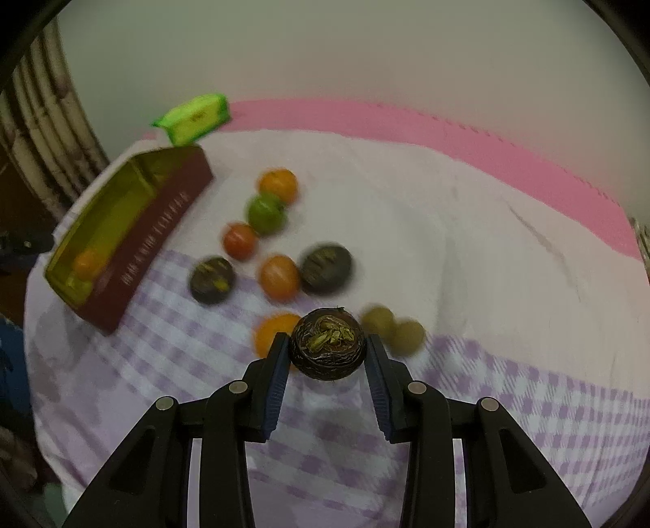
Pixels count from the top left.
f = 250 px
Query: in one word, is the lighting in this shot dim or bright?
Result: dim
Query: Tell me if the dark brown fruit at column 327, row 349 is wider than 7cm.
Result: nope
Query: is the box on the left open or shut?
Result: it's open at the top.
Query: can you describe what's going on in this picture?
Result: a black two-fingered gripper is holding a dark, round, shriveled-looking item over a surface covered with a white, pink and purple checked cloth. several small round fruits or vegetables in orange, red, green and dark colours are scattered on the cloth. an open box and a bright green packet sit at the left, near a plain pale wall.
